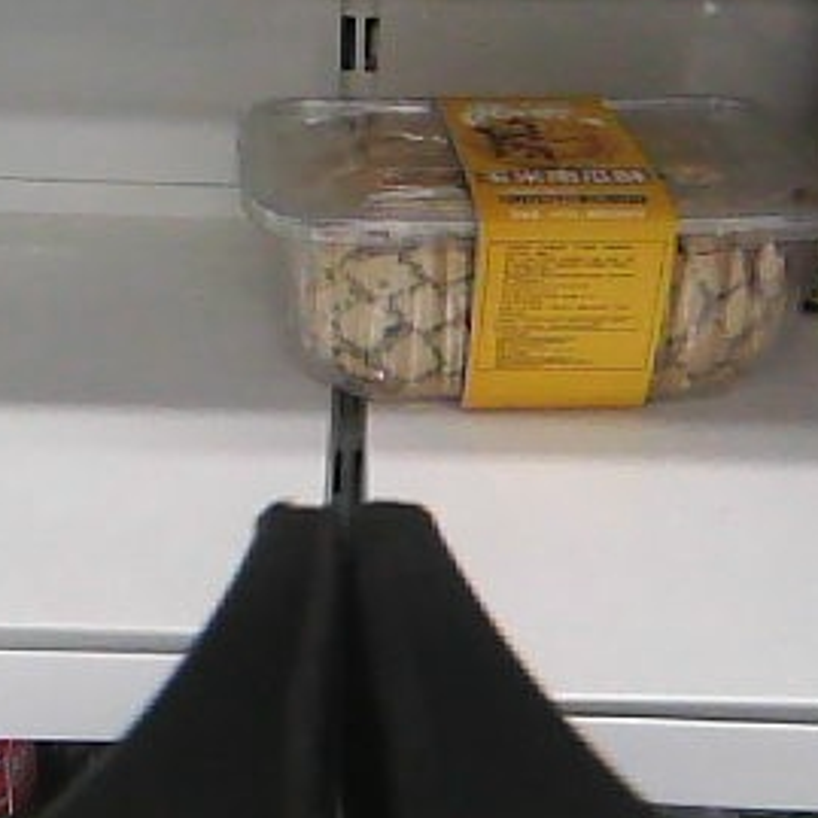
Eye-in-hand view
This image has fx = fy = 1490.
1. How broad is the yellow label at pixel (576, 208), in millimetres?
71
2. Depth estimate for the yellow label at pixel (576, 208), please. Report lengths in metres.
0.548
